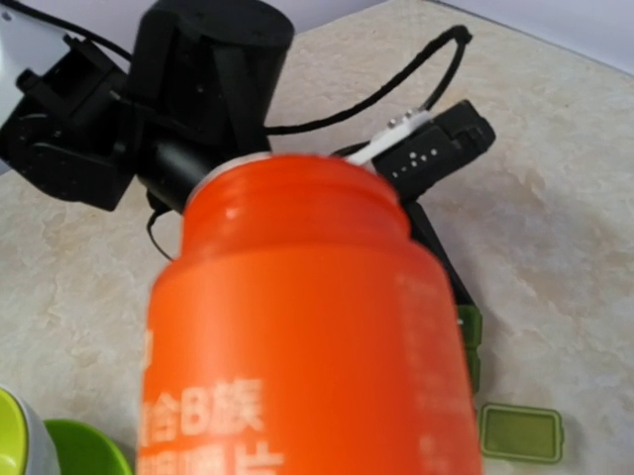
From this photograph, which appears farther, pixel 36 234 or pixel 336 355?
pixel 36 234

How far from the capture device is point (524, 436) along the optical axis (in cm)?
22.4

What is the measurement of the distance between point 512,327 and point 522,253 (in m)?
0.061

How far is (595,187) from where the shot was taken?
0.355 m

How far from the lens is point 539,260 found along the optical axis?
0.320 meters

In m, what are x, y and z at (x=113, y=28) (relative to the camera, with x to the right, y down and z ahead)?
(-0.264, -0.279, 0.618)

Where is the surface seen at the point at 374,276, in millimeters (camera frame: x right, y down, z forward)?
(8, 5, 62)

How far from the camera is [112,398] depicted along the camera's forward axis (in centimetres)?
31.3

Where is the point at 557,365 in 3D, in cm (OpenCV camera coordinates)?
(13.9, 7.2, 26.4)

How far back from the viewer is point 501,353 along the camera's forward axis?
0.279m

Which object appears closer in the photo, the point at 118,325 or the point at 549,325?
the point at 549,325

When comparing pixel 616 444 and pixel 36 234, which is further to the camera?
pixel 36 234

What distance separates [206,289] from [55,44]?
0.248 meters

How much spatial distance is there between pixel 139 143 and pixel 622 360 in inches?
11.62

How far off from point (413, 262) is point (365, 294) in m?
0.011

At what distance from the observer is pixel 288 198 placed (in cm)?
7.2

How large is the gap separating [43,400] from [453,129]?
31.9cm

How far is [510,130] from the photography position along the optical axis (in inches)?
16.85

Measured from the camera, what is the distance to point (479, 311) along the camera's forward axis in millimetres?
303

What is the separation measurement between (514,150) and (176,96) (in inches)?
11.57

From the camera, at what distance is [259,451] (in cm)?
5.1

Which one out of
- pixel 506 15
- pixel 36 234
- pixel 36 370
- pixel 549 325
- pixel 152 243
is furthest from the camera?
pixel 506 15

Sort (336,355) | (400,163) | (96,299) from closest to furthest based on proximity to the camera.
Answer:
1. (336,355)
2. (400,163)
3. (96,299)
